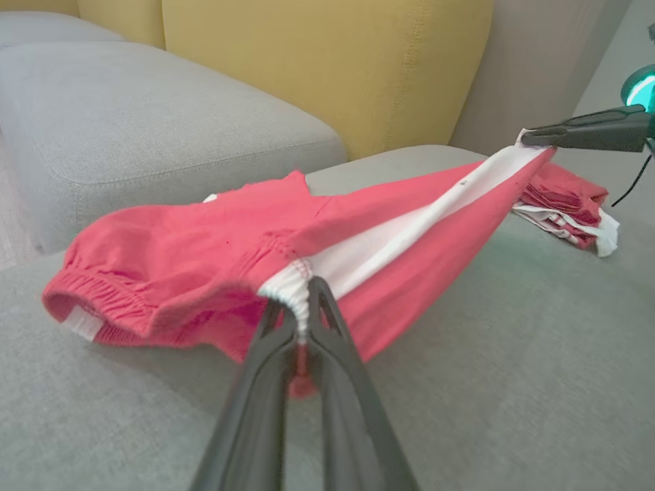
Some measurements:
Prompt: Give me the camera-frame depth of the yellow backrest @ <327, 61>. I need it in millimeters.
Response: 753

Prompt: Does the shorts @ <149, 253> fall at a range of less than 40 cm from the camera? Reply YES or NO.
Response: YES

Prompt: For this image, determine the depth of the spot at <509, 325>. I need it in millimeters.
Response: 250

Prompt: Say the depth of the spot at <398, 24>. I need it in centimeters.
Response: 63.6

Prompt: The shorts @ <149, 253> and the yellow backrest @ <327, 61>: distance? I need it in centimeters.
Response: 69.1

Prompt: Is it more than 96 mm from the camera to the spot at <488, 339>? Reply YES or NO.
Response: YES

